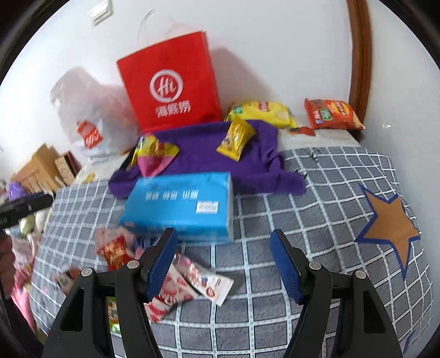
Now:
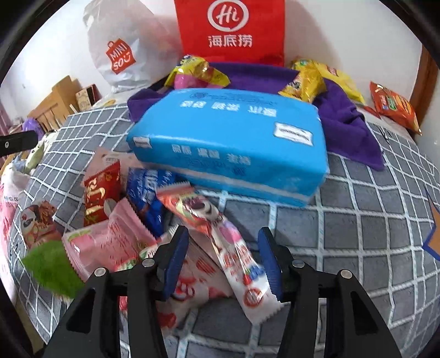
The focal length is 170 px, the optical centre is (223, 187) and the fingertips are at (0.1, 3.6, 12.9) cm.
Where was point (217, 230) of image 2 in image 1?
[178, 264]
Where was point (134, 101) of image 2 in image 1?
[113, 184]
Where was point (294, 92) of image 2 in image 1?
[227, 147]
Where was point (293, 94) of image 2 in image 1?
[227, 148]
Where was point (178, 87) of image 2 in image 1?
[141, 167]
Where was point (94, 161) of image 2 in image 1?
[97, 235]
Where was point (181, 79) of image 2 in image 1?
[141, 161]
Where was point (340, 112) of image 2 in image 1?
[263, 157]
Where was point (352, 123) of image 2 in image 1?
[270, 165]
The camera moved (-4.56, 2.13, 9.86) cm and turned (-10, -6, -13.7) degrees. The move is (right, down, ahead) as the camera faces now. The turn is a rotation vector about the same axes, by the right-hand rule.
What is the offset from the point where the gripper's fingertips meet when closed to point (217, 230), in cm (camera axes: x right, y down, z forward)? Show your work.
In image 1: (178, 264)
Lens distortion: too large to triangulate
Depth by eye: about 10.9 cm
Right of the camera = (x - centre x) * depth / focal length = (217 - 223) * 10.9 / 170 = -0.4 cm
Down from the camera = (y - centre y) * depth / focal length = (230 - 187) * 10.9 / 170 = 2.8 cm
Offset = (right, down, depth) - fingertips = (-0.4, 2.8, 10.9) - (0.1, 3.6, 12.9) = (-0.5, -0.8, -2.0) cm
Between the fingers? maybe
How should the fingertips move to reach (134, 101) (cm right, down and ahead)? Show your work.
In image 1: (113, 184)
Lens distortion: too large to triangulate
Depth by eye: about 19.9 cm
Right of the camera: about -13.0 cm
Down from the camera: about -12.5 cm
Offset = (right, down, depth) - fingertips = (-13.0, -12.5, 19.9) - (0.1, 3.6, 12.9) = (-13.1, -16.1, 7.0) cm
Between the fingers? no
